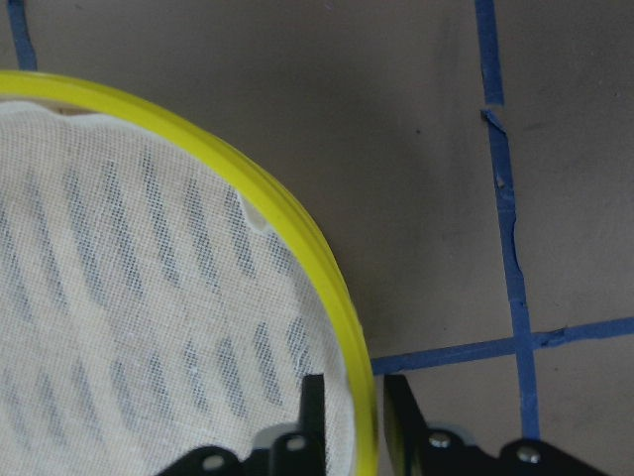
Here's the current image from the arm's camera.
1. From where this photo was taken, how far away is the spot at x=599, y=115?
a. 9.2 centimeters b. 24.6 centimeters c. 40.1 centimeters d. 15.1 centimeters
b. 24.6 centimeters
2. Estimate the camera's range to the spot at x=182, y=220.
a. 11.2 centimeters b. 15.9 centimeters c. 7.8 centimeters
b. 15.9 centimeters
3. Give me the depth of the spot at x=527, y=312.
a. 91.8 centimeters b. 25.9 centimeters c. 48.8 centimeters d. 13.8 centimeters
b. 25.9 centimeters
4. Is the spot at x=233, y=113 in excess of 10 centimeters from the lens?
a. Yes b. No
a. Yes
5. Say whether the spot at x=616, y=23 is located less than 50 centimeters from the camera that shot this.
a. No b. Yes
b. Yes
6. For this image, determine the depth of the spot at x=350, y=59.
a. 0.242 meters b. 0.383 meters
a. 0.242 meters
